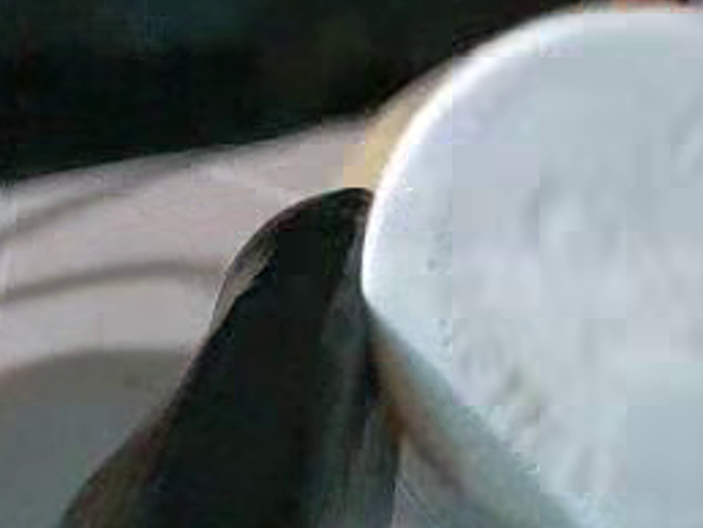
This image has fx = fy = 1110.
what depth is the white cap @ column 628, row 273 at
Maybe 7.6cm.
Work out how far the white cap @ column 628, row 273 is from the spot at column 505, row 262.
About 0.9cm, straight-line.
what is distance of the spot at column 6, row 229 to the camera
The depth is 31.4cm.
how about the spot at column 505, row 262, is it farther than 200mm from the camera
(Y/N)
N.
